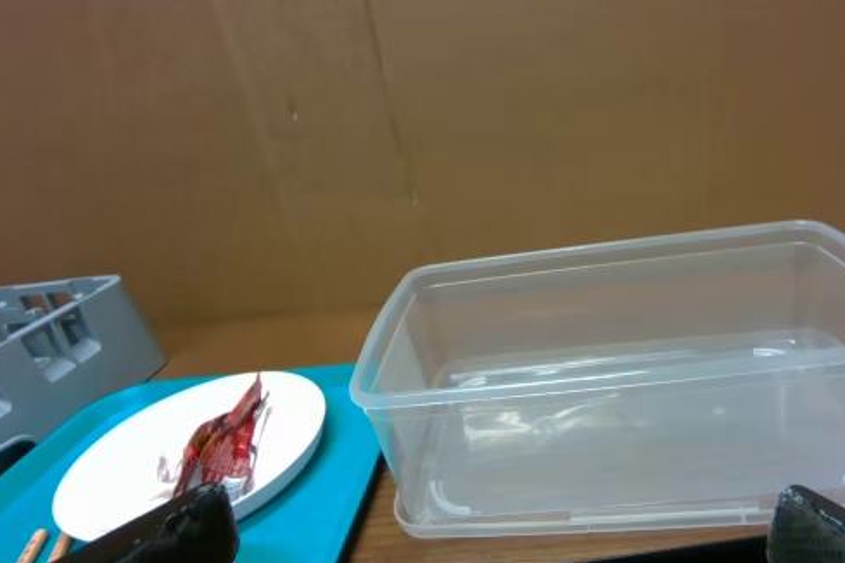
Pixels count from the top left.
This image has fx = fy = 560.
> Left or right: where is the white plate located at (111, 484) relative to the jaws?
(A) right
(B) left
B
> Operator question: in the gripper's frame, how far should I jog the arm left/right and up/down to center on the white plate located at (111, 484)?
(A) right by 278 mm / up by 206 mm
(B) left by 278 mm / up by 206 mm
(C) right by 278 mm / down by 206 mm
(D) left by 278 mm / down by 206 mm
D
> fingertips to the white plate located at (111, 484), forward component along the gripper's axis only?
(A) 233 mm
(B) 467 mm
A
